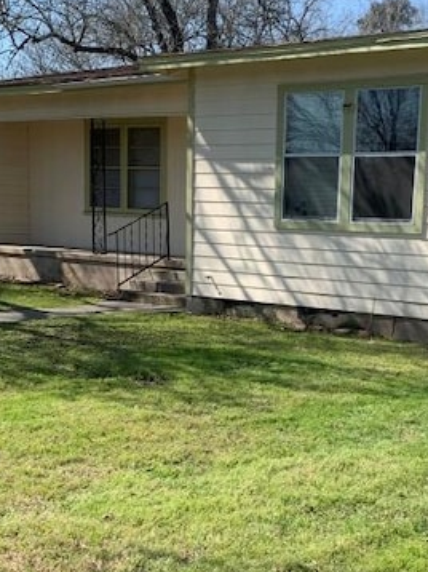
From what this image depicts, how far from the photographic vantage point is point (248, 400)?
6.84 metres

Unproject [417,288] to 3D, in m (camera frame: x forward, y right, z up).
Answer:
(10.22, 2.09, -0.03)

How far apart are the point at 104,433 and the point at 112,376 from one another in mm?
1790

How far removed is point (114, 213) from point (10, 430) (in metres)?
10.1

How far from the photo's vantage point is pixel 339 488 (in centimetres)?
469

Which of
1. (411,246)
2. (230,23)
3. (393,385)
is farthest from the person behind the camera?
(230,23)

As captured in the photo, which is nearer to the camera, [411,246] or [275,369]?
[275,369]

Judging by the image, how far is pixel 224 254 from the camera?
12063mm

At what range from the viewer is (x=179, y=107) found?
43.5ft

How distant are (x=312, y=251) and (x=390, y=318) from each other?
123 centimetres

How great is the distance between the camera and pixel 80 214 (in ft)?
54.2

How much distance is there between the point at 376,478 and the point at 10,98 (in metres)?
11.7

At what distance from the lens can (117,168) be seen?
52.3ft

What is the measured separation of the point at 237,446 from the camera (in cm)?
557

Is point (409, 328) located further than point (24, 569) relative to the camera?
Yes

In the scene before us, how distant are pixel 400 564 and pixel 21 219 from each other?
46.2 feet

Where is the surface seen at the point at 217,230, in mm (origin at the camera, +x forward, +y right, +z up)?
(12103, 56, 646)

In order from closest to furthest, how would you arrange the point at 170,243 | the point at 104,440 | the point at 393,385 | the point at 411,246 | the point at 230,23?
1. the point at 104,440
2. the point at 393,385
3. the point at 411,246
4. the point at 170,243
5. the point at 230,23

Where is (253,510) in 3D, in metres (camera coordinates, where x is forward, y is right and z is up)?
(4.42, 0.17, -1.01)

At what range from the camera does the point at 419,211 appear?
33.2 feet

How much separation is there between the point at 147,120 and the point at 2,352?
7334 millimetres

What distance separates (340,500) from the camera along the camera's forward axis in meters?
4.50

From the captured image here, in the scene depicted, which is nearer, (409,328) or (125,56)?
(409,328)
